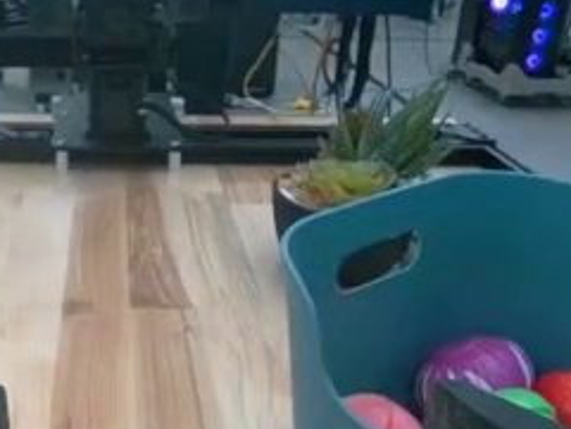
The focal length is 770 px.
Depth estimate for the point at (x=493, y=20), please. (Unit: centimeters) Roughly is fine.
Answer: 506 centimeters.
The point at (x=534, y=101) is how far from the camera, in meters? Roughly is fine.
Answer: 4.85 meters.
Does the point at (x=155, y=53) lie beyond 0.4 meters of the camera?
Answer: Yes.
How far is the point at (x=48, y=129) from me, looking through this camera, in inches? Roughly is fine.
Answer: 31 inches.
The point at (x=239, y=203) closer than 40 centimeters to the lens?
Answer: No.
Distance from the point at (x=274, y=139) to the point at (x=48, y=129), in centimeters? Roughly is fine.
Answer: 23 centimeters.
